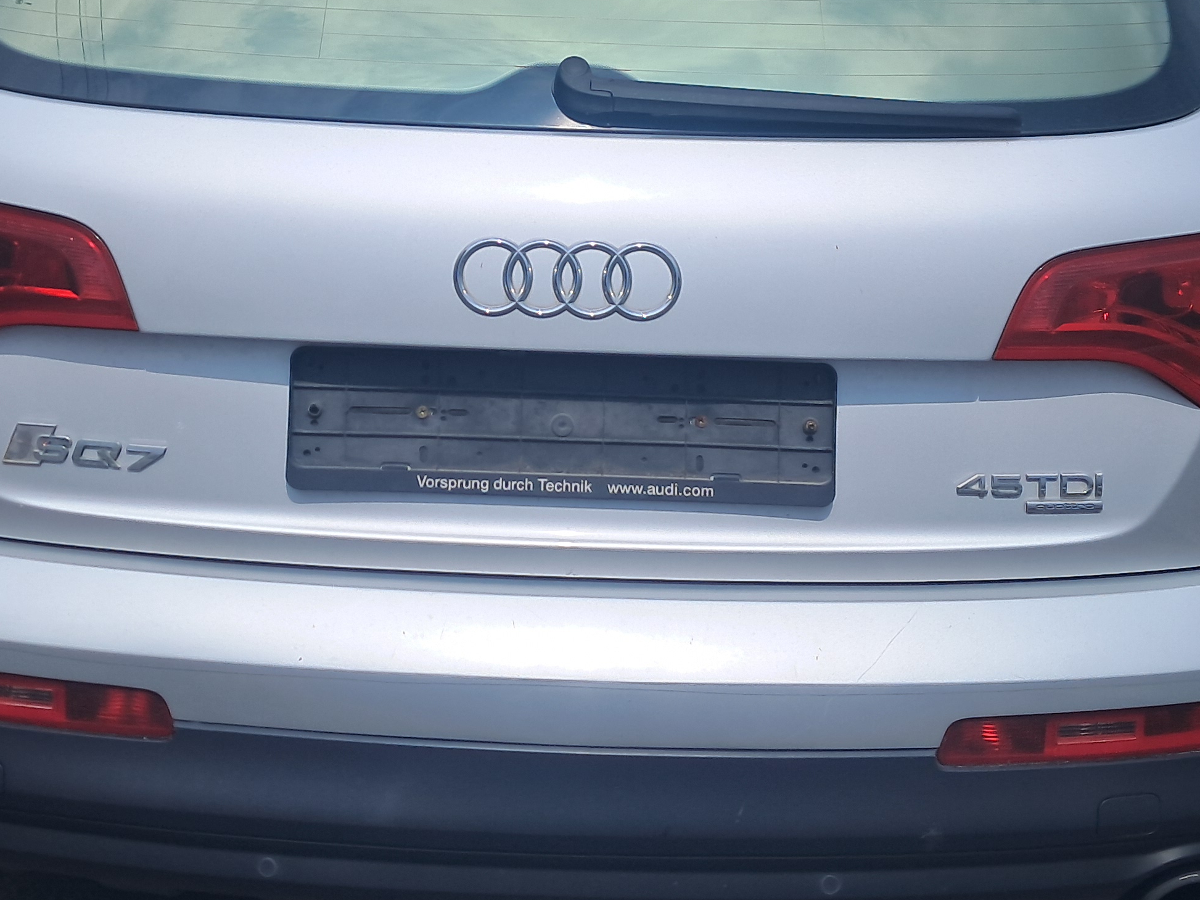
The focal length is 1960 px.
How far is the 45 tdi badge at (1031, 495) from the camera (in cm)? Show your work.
Endpoints: (955, 492), (1103, 492)
Physical size ≈ 14.8 cm
Apparent size = 1103 − 955 = 148 px
Distance = focal length × physical size ÷ apparent size = 1960 × 14.8 ÷ 148 = 196.0 cm
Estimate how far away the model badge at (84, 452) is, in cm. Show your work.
Endpoints: (7, 443), (166, 451)
Physical size ≈ 15.9 cm
Apparent size = √((166 − 7)² + (451 − 443)²) = 159 px
Distance = focal length × physical size ÷ apparent size = 1960 × 15.9 ÷ 159 = 196.0 cm
